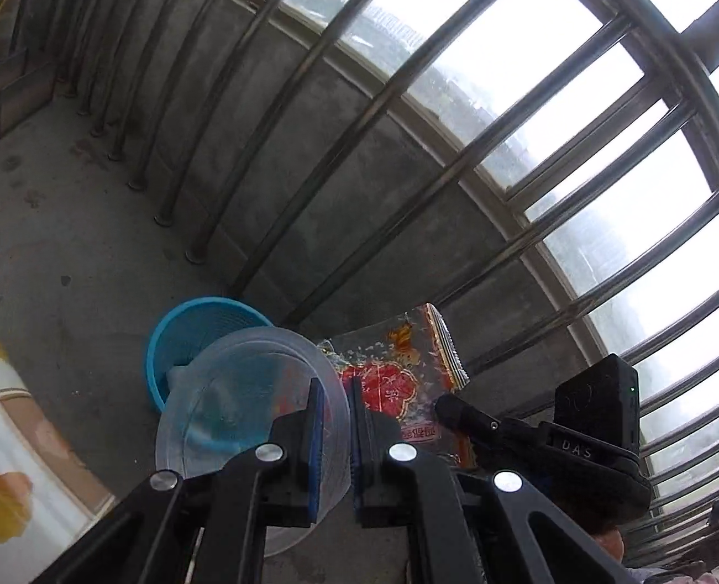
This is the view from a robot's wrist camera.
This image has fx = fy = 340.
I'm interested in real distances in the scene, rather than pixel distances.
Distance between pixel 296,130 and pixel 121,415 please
69.0 cm
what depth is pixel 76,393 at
45.7 cm
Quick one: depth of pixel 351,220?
73.0 cm
